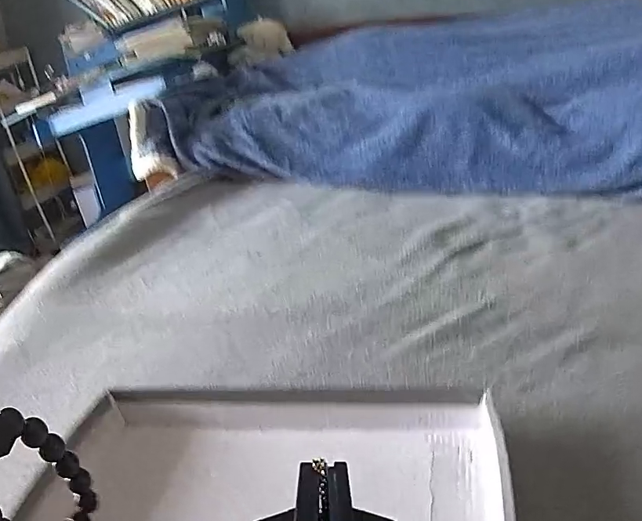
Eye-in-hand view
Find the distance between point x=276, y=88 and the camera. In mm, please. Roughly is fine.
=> The scene depth at point x=276, y=88 is 1183 mm.
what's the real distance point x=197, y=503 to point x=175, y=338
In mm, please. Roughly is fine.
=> The distance separating point x=197, y=503 and point x=175, y=338 is roughly 233 mm.
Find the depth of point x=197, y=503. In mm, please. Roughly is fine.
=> From the viewpoint of this photo, point x=197, y=503 is 277 mm away.
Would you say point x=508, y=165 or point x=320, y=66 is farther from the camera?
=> Of point x=508, y=165 and point x=320, y=66, the more distant from the viewpoint is point x=320, y=66.
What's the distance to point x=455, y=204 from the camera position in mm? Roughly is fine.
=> From the viewpoint of this photo, point x=455, y=204 is 744 mm away.
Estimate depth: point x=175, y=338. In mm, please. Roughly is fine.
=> The distance from the camera to point x=175, y=338 is 485 mm.
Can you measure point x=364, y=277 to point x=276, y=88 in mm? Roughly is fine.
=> From point x=364, y=277 to point x=276, y=88 it is 813 mm.
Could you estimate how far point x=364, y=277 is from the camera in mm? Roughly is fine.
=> In camera coordinates, point x=364, y=277 has a depth of 534 mm.
